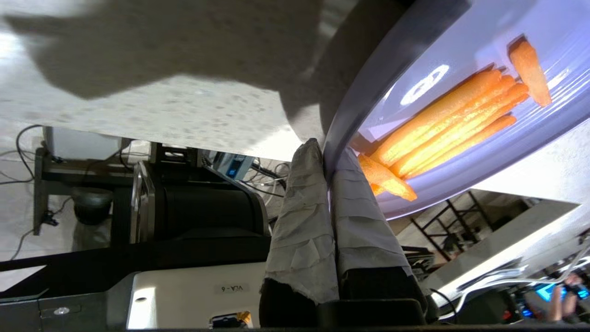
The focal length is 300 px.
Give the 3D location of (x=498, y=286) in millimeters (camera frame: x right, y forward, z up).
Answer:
(472, 695, -267)

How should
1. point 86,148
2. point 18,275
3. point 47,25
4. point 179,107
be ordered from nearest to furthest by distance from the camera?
point 47,25 → point 179,107 → point 18,275 → point 86,148

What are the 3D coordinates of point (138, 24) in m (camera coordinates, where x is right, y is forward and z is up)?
(-0.056, 0.105, 0.052)

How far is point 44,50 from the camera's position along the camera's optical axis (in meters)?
0.10

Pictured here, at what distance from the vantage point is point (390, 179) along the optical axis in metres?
0.18

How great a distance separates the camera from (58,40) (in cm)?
10.2

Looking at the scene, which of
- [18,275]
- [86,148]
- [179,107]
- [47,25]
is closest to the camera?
[47,25]

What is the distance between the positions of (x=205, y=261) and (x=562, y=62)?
0.35 m

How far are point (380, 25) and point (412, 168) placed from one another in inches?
3.57

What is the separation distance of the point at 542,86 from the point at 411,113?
0.286 ft

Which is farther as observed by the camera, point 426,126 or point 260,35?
point 426,126

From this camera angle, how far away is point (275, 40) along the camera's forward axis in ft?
0.41

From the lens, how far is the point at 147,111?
132 mm

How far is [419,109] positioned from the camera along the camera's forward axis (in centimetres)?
16.4

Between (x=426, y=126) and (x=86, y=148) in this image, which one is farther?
(x=86, y=148)

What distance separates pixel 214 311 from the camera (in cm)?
31.3

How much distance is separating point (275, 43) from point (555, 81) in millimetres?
177

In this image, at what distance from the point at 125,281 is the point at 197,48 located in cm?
28.1

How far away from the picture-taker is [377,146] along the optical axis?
0.18 metres

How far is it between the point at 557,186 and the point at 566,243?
1.045ft

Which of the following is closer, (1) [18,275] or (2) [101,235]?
(1) [18,275]

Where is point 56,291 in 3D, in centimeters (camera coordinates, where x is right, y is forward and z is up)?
(-21.6, 26.8, -10.8)

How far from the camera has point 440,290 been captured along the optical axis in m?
0.56
